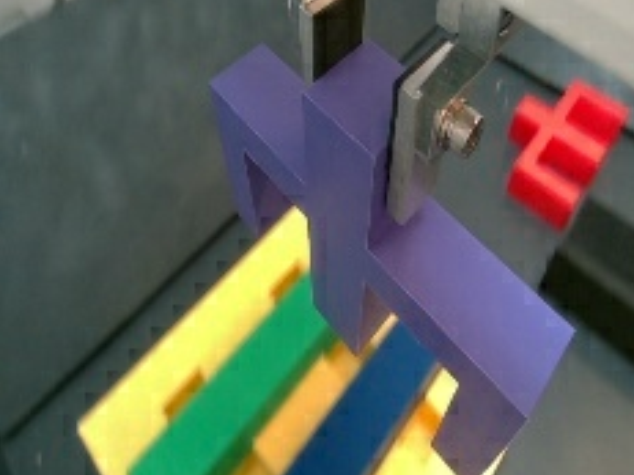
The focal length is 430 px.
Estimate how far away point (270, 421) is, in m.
0.304
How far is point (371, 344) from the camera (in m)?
0.339
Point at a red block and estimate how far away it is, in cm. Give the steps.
Location: (566, 144)
Edges: (521, 200), (588, 86)
Size in the image = √((588 - 521)² + (200 - 86)²) = 132 px
Physical size ≈ 15.6 cm
Distance = focal length × physical size / size in the image = 430 × 15.6 / 132 = 50.8 cm
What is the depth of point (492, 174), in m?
0.496
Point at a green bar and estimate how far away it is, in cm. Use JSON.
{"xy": [215, 432], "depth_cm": 27.6}
